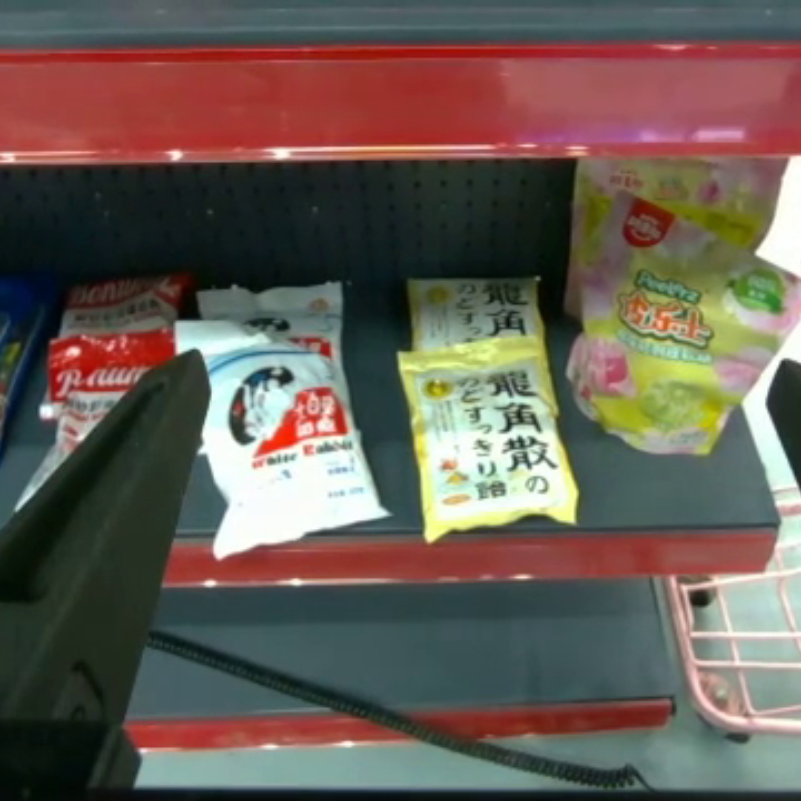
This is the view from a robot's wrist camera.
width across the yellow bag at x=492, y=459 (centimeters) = 12.2
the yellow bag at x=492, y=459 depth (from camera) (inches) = 23.7
